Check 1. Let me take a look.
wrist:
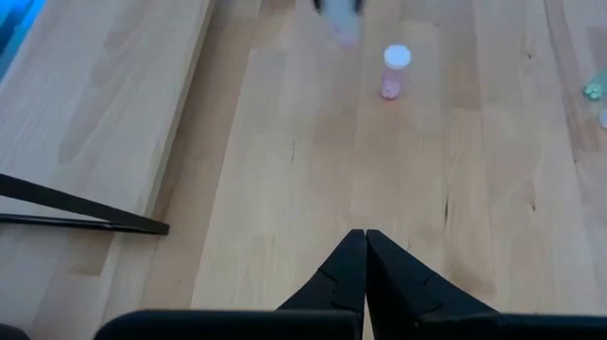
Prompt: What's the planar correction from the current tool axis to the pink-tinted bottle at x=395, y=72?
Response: Right: 0.052 m, up: 0.051 m.

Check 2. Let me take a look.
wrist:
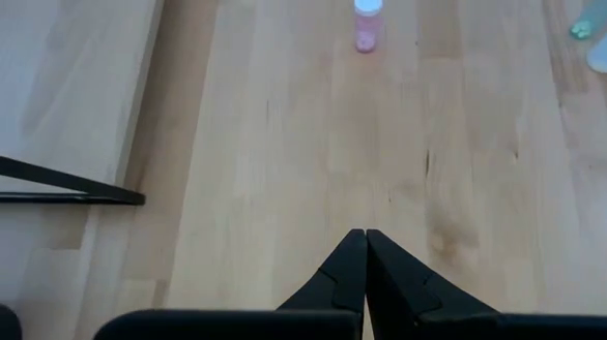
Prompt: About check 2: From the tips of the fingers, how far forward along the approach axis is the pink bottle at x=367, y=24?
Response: Roughly 0.274 m.

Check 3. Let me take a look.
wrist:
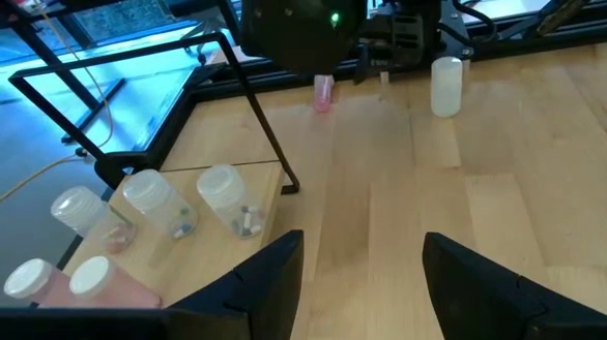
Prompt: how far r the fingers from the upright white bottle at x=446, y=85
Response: Roughly 0.305 m.

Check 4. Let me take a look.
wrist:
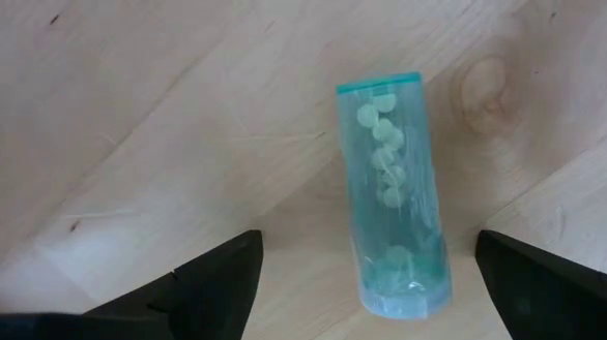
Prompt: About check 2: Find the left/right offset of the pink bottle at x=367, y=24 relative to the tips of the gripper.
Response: Right: 0.022 m.

